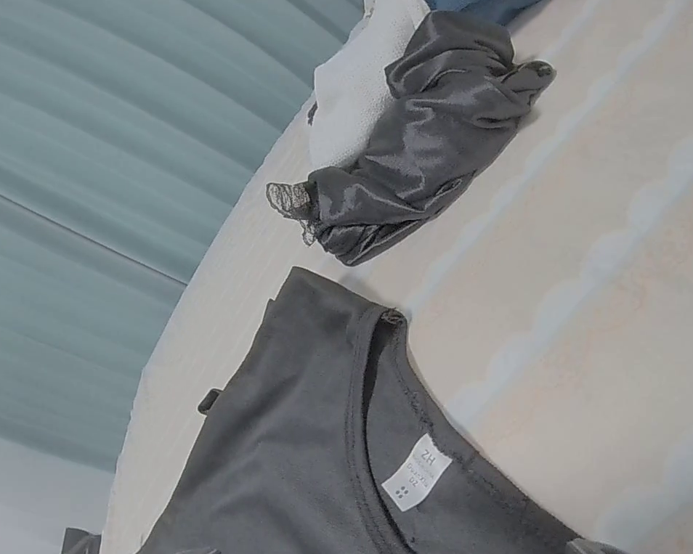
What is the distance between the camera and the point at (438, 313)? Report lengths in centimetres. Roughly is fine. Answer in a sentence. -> The z-distance from the camera to the point at (438, 313) is 19 centimetres.
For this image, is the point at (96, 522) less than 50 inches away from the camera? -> no
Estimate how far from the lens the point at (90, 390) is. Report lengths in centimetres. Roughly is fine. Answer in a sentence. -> The range from the camera to the point at (90, 390) is 185 centimetres.
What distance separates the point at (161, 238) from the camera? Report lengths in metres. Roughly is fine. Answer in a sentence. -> The depth of the point at (161, 238) is 1.58 metres.
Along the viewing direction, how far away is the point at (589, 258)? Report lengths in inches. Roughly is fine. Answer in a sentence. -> Relative to the camera, the point at (589, 258) sits at a depth of 5 inches.
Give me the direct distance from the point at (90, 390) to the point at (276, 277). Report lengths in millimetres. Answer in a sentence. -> From the point at (90, 390) to the point at (276, 277) it is 2057 millimetres.
